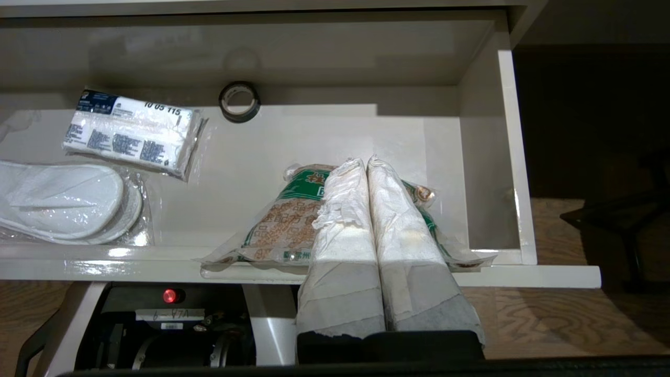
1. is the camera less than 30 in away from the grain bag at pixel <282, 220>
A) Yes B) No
A
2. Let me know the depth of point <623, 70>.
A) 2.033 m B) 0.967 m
B
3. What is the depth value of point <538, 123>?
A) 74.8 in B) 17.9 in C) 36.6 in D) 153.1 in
C
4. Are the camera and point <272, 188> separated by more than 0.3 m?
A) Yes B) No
A
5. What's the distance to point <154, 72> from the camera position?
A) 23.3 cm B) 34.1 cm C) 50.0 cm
C
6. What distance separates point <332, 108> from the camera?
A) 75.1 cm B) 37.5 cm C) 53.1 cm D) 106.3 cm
C
